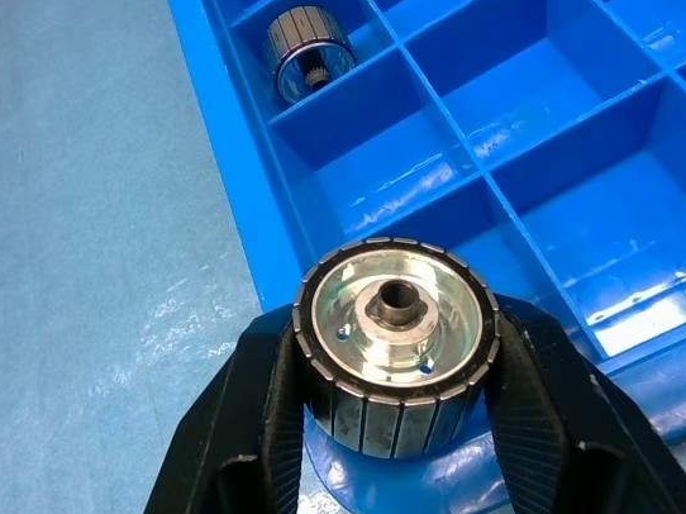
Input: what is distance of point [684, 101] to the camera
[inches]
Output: approximately 5.1 inches
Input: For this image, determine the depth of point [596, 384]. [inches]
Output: approximately 2.8 inches
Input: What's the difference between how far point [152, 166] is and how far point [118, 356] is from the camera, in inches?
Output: approximately 1.5 inches
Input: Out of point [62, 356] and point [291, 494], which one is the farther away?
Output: point [62, 356]
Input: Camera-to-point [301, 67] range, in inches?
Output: approximately 7.3 inches
